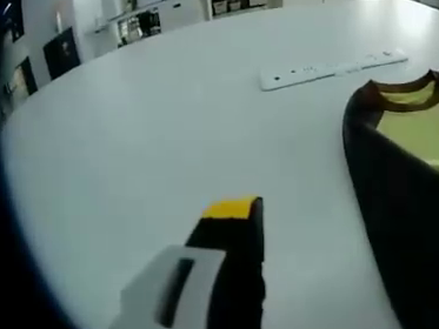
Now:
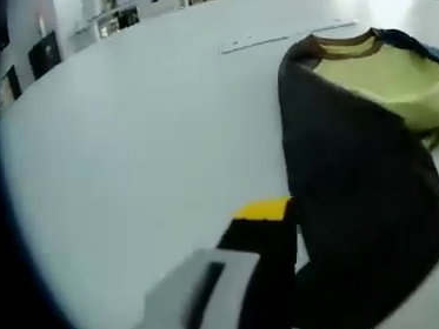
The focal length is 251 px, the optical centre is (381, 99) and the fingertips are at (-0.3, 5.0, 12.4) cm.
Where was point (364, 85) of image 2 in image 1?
[438, 150]
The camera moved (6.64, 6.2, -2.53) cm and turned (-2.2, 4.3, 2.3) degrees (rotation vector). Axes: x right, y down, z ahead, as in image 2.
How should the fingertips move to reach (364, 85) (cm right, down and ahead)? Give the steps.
Same point in image 1: (438, 150)
Lens distortion: small
Without the rotation = (438, 150) rotated by (2.2, -4.3, -2.3) degrees = (420, 137)
Parallax in x = 420 − 364 = 56 px
Pixels from centre = 420 − 381 = 39 px
Depth = (focal length × move right − pixels from centre × move ahead) ÷ parallax = (251 × 6.64 − 39 × (-2.53)) ÷ 56 = (1666.64 − (-98.67)) ÷ 56 = 1765.31 ÷ 56 = 31.5 cm
Right of the camera = (x − centre x) × depth ÷ focal length = (364 − 381) × 31.5 ÷ 251 = -2.1 cm
Down from the camera = (y − centre y) × depth ÷ focal length = (85 − 99) × 31.5 ÷ 251 = -1.8 cm
From the fingertips = (right, down, depth) − fingertips = (-2.1, -1.8, 31.5) − (-0.3, 5.0, 12.4) = (-1.8, -6.8, 19.1) cm
If I closed now, would that point be between the fingertips? no
